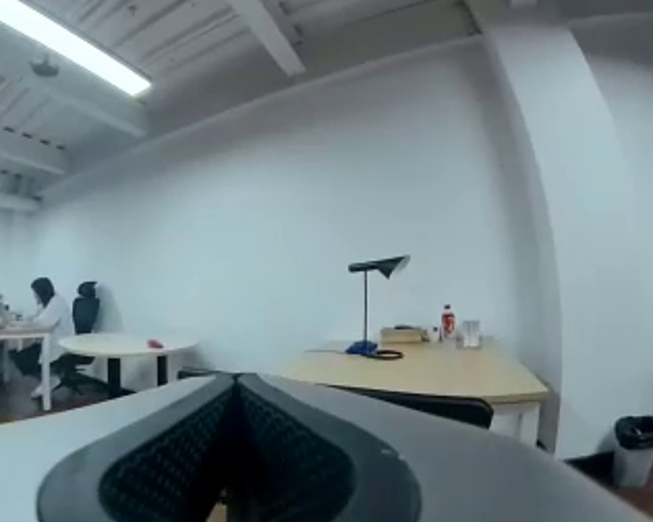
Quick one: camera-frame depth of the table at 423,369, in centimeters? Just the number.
130.0
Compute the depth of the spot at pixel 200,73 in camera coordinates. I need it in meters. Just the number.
2.348
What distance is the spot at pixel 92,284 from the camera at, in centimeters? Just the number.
284.2
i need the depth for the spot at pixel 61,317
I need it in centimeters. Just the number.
229.2
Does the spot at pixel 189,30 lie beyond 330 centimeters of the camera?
No
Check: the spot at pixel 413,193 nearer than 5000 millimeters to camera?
Yes
